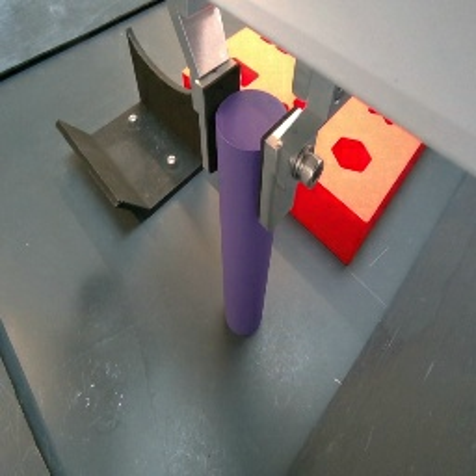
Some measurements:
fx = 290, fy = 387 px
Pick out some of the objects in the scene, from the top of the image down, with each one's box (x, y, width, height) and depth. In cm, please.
- red and orange block: [229, 28, 195, 236]; 26.7 cm
- black curved bracket: [56, 30, 145, 182]; 32.3 cm

